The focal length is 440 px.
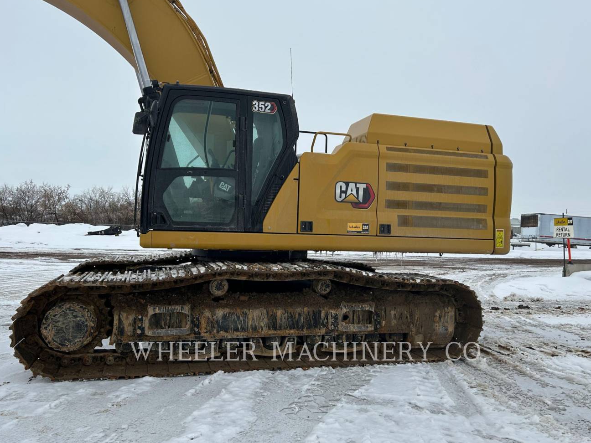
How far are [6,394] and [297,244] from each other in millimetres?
2819

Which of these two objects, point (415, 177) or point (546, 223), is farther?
point (546, 223)

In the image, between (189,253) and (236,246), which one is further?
(189,253)

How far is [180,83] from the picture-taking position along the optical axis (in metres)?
5.82

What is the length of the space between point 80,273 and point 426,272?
37.4ft

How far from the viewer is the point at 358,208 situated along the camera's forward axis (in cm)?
476

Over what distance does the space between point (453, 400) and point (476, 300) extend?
5.23 ft

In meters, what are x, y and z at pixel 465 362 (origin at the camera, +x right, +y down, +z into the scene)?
(1.81, 1.50, 4.65)

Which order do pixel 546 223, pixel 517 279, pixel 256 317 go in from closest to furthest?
pixel 256 317, pixel 517 279, pixel 546 223

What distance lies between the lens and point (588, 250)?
1559 inches

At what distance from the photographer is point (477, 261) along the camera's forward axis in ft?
69.1

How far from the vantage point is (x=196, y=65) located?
5663 mm

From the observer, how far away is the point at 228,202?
445cm

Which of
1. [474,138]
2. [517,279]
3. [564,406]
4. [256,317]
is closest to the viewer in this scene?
[564,406]

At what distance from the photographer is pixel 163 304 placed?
166 inches

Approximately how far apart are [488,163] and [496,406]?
286 cm

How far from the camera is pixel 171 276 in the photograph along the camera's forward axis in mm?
4020

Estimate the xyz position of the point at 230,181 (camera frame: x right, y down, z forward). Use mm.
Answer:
(-660, -410, 4448)

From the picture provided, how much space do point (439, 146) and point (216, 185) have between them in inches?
105

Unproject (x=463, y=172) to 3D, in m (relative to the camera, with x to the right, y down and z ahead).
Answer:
(1.95, -0.56, 5.09)

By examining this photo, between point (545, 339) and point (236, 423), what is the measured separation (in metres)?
4.65

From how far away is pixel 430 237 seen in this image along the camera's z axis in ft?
16.2

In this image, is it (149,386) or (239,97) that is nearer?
(149,386)
